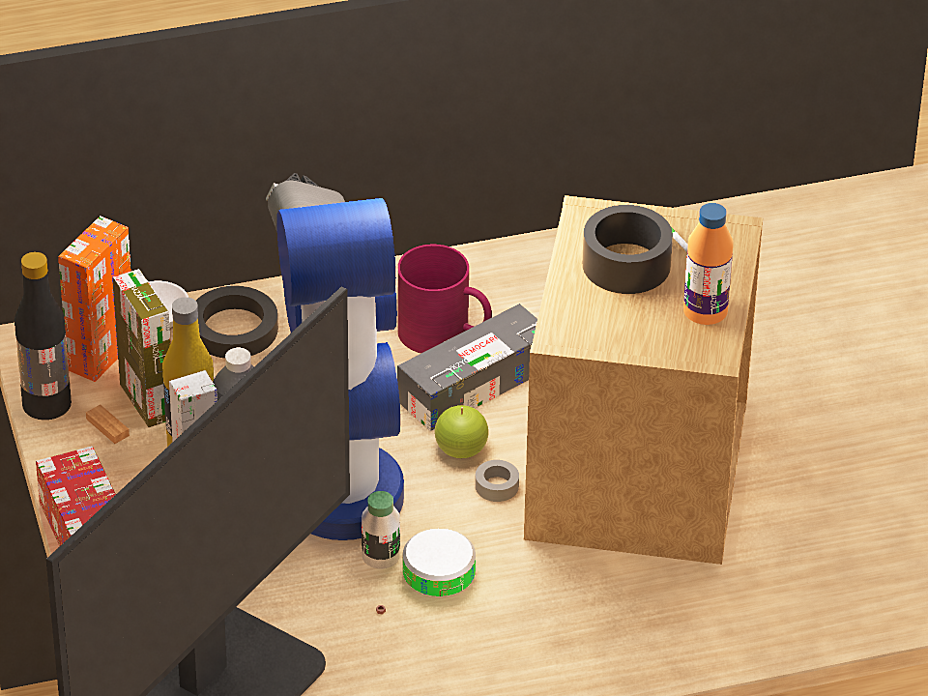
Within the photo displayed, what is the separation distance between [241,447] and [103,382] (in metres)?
0.608

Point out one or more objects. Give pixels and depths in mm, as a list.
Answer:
- bottle [380, 532]: 4164 mm
- block [107, 423]: 4365 mm

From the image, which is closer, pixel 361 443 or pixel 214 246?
pixel 361 443

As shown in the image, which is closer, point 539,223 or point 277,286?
point 277,286

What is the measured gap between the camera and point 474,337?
441.6cm

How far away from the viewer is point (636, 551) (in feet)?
13.863

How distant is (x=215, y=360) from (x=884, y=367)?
832 mm

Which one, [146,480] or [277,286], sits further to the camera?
[277,286]

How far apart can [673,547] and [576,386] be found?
26.7cm

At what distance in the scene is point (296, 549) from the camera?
4.227 metres

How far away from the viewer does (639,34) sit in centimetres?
477.3

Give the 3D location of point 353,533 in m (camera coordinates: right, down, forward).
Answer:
(-0.130, 0.218, 4.227)

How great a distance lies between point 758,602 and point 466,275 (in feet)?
1.886

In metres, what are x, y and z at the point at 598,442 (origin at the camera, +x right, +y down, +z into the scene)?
(0.154, 0.108, 4.118)

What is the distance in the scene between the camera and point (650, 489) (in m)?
4.155

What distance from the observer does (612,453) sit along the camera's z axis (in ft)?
13.540

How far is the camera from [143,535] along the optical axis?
3.760 metres

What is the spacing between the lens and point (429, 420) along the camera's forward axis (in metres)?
4.369
